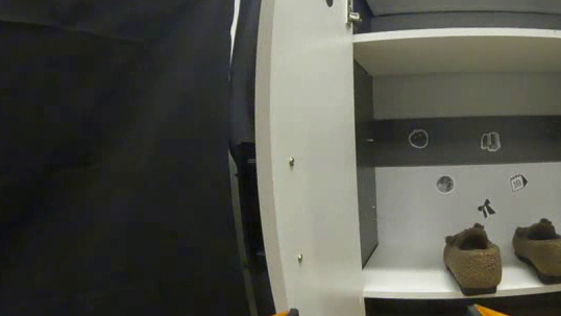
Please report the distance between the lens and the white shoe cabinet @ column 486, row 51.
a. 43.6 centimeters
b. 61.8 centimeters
a.
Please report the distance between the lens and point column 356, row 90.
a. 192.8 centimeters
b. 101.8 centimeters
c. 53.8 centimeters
c.
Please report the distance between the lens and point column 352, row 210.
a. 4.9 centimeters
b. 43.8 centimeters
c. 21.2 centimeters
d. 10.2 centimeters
b.
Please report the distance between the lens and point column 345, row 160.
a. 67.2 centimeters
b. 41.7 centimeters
b.
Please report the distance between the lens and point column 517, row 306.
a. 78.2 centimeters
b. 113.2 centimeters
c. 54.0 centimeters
c.
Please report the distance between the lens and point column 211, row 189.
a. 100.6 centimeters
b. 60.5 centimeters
a.
